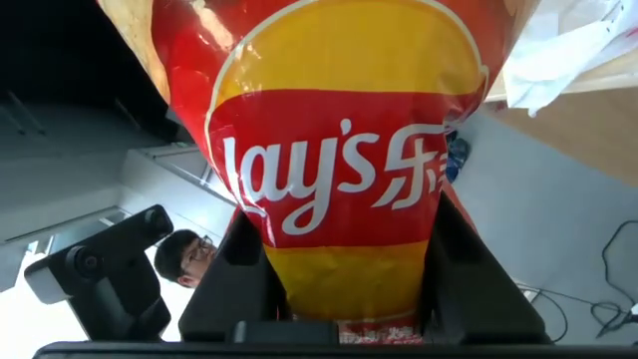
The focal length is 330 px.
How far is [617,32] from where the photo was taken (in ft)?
0.931

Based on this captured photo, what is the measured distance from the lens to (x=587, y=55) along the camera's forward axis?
0.992 ft

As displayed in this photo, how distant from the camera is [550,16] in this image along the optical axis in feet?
1.401

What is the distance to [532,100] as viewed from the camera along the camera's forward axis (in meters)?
0.364
